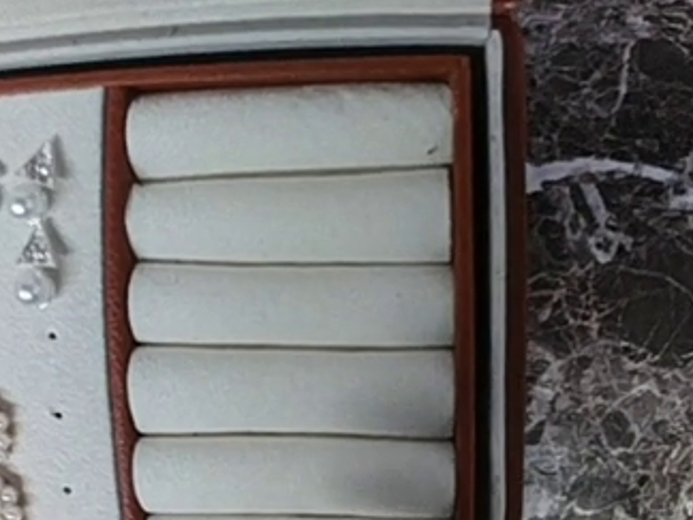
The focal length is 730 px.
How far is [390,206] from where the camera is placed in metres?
0.118

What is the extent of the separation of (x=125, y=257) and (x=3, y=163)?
3.0 centimetres

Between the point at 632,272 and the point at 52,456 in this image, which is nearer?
the point at 52,456

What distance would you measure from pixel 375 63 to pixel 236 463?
7.1cm

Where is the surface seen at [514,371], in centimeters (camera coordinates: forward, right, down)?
(11.8, 2.7, 1.8)

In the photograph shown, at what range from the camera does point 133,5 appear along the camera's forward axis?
0.120 m

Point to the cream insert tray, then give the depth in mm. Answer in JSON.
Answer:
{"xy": [294, 304], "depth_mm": 120}

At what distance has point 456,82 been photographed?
4.57 inches

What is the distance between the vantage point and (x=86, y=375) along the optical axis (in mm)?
124

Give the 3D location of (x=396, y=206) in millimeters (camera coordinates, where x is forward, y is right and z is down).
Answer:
(118, 8, -9)

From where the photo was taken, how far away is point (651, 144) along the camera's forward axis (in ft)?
0.562

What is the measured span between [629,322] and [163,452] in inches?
4.56

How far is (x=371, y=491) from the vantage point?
0.120 meters

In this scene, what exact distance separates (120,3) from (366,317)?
7.0cm

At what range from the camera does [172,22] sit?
0.120 meters

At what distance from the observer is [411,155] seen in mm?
118

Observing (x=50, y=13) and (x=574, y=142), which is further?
(x=574, y=142)
